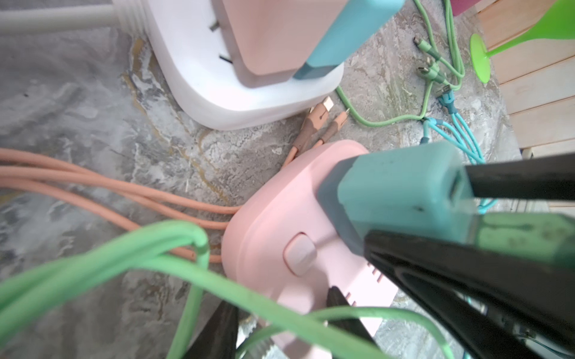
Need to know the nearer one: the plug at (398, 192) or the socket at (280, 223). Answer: It's the plug.
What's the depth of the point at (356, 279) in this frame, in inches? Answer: It's 4.1 in away.
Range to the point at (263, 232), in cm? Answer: It's about 8.1 cm away.
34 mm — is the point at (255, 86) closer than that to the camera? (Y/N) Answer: N.
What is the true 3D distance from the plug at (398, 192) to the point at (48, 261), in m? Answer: approx 0.127 m
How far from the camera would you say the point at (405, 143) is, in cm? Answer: Depth: 20.0 cm.
